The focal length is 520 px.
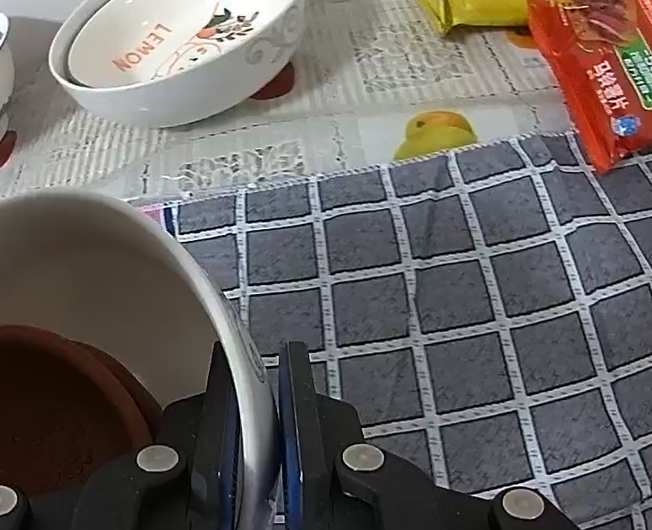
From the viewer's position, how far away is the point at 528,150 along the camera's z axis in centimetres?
27.9

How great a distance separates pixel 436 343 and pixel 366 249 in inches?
2.43

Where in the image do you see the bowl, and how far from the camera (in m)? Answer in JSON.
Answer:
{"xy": [47, 258], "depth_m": 0.129}

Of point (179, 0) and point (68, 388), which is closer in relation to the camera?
point (68, 388)

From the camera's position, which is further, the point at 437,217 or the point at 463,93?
the point at 463,93

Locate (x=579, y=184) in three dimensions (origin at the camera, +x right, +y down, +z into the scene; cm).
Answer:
(14.4, -4.2, 26.6)

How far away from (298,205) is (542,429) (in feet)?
0.57

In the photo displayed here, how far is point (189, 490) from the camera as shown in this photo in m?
0.07

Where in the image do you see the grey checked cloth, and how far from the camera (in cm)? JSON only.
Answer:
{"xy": [544, 308], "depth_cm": 23.7}

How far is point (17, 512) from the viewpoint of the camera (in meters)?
0.06

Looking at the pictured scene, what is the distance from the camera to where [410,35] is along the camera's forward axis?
35.9cm

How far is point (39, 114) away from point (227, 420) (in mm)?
416

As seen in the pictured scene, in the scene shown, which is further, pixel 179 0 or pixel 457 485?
pixel 179 0

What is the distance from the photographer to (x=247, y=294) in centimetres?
26.7

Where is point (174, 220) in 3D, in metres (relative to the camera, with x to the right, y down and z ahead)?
(-0.089, -0.026, 0.296)

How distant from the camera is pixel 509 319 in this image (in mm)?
238

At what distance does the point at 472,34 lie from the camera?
1.150 feet

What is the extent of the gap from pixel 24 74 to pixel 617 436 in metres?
0.56

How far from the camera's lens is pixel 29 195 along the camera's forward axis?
4.48 inches
